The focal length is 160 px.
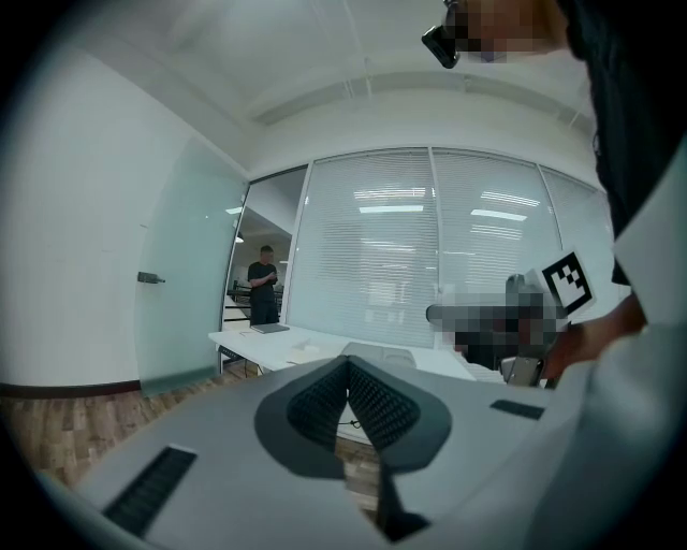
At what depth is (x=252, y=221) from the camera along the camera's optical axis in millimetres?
2418

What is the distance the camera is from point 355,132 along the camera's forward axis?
1.282m

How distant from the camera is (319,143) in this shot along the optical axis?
54.94 inches

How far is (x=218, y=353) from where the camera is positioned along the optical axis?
144.2 cm

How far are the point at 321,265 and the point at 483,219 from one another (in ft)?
3.865

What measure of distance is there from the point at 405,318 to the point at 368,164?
122.1 centimetres

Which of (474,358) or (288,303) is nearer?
(474,358)

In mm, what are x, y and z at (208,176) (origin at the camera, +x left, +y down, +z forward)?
(1324, -961, 1169)

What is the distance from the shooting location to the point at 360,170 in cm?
120.6

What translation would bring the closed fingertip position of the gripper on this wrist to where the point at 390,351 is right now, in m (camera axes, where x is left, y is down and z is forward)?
(-0.168, 0.242, 0.461)

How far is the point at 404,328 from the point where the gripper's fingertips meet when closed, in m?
0.937

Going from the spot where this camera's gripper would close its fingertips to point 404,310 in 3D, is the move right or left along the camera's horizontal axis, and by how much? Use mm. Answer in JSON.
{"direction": "right", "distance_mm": 360}

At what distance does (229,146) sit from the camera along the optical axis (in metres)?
1.384

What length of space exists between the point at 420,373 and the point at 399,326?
953 mm

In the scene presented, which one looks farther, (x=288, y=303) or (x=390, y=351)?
(x=288, y=303)

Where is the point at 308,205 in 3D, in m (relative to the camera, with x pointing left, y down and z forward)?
(0.304, -0.593, 1.315)

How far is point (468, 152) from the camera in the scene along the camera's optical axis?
920mm

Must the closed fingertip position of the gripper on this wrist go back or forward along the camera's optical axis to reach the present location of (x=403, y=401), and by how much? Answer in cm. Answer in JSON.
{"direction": "back", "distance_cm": 5.4}

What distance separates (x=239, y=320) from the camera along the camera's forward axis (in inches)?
82.83

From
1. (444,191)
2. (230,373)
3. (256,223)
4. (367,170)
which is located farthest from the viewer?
(256,223)

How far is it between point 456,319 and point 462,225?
104.3 cm

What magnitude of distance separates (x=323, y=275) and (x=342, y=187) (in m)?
0.737

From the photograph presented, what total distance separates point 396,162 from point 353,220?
0.612 metres

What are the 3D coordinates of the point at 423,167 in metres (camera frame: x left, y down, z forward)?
(-0.608, -0.824, 1.034)

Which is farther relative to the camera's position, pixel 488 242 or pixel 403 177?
pixel 403 177

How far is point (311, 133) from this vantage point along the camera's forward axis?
1.466m

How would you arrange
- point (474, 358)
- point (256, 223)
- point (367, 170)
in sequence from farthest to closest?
point (256, 223) > point (367, 170) > point (474, 358)
